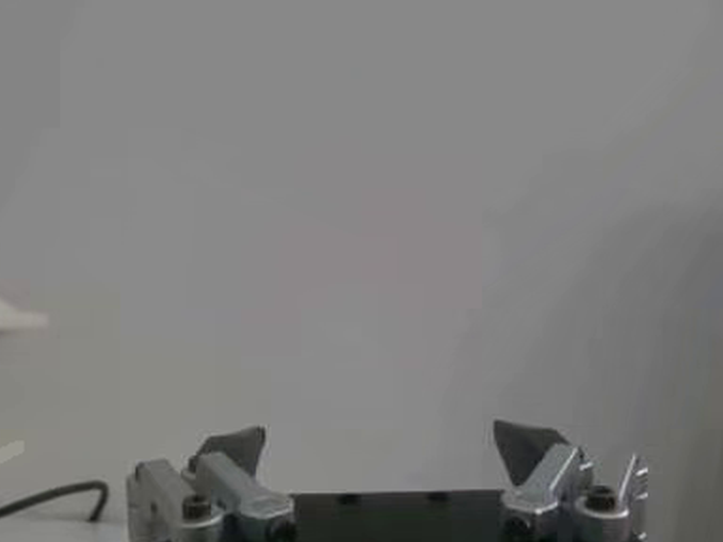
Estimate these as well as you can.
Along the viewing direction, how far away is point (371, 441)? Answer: 586 mm, roughly.
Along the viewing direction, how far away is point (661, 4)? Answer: 654 mm, roughly.
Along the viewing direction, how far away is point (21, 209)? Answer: 558 mm, roughly.
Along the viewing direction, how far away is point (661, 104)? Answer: 650 mm, roughly.
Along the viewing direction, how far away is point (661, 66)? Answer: 652 mm, roughly.
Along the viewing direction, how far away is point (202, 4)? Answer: 586 mm, roughly.
